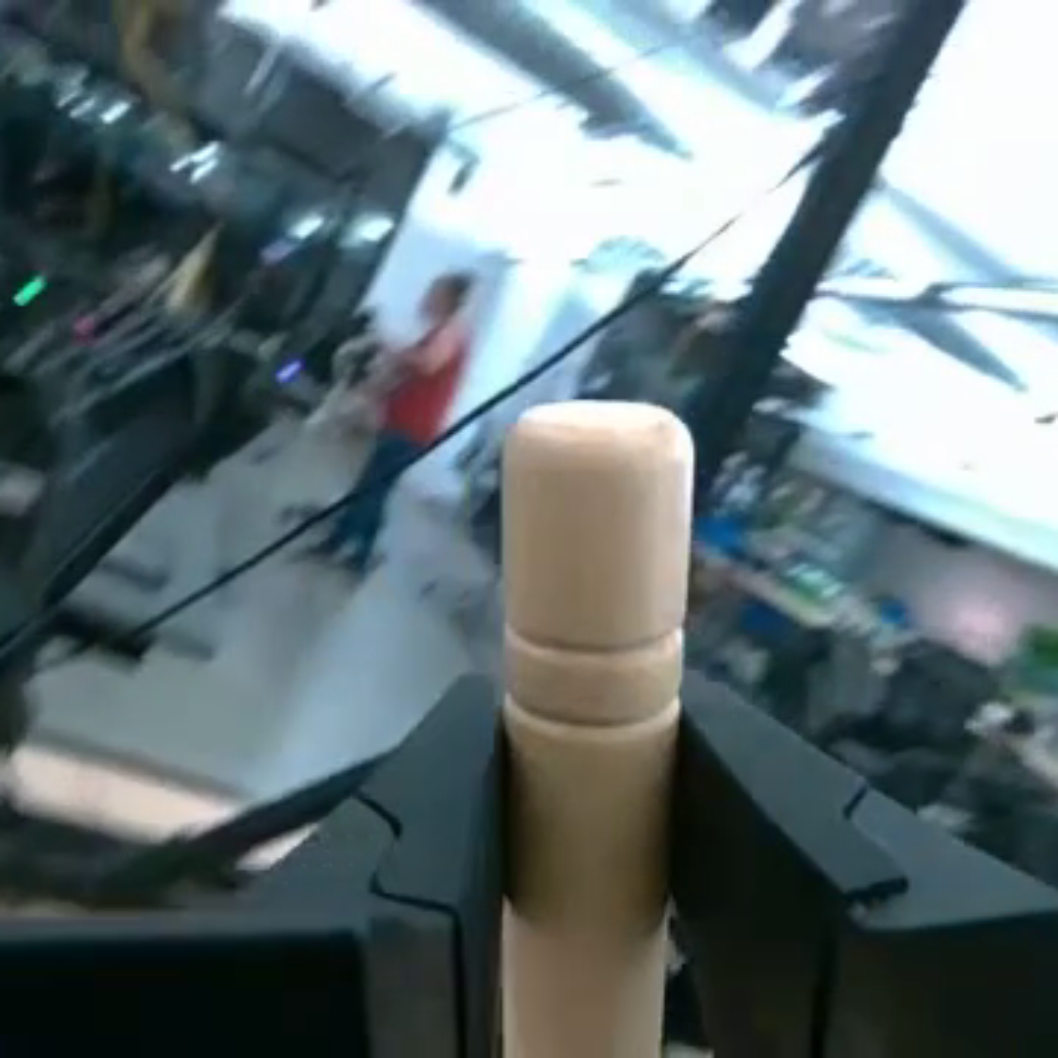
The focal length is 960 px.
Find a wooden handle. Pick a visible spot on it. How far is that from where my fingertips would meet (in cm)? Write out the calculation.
Where the fingertips would meet: at (566, 704), depth: about 11.0 cm
Wooden handle: at (598, 456), depth: about 8.3 cm
Forward = object depth - fingertip depth = 8.3 - 11.0 = -2.7 cm
Right of the fingertips: about 0.0 cm
Down from the fingertips: about -2.6 cm
Distance = sqrt(forward^2 + right^2 + down^2) = sqrt((-2.7)^2 + 0.0^2 + (-2.6)^2) = 3.7 cm
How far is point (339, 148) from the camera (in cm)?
395.1
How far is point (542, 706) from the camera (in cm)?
9.1
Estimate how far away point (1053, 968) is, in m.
0.04
